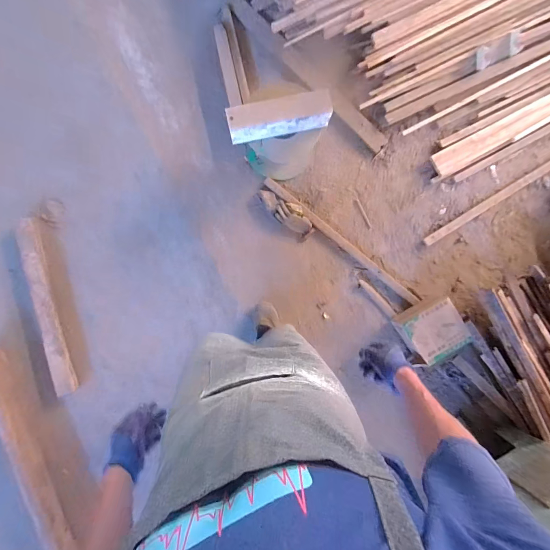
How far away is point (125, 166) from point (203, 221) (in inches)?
16.56

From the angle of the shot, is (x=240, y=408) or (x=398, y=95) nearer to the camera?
(x=240, y=408)

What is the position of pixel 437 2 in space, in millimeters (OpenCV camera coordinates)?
(751, -1259, 1463)

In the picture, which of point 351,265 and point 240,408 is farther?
point 351,265

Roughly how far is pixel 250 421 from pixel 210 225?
115.7 centimetres

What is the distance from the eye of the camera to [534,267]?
131.9 centimetres

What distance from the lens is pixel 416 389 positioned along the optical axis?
0.544 metres

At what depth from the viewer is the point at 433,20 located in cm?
145.0

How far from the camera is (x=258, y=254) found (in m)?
1.367

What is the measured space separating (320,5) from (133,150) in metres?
1.016

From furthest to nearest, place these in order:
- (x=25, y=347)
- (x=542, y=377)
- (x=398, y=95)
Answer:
(x=398, y=95), (x=25, y=347), (x=542, y=377)

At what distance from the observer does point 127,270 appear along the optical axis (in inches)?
52.39

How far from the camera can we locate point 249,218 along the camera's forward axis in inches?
54.34

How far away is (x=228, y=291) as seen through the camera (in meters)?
1.355

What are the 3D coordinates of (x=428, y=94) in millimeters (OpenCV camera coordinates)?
(710, -832, 1460)

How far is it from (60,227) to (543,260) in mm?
2085

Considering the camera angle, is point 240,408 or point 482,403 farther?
point 482,403

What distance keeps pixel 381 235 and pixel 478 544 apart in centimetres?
130.9

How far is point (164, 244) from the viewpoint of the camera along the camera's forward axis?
136.9 centimetres

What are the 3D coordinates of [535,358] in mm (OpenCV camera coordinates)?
(975, 313, 1183)

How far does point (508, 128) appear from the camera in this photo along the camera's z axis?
1443 millimetres

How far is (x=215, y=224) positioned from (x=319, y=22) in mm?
983

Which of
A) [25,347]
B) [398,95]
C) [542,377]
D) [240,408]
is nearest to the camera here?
[240,408]
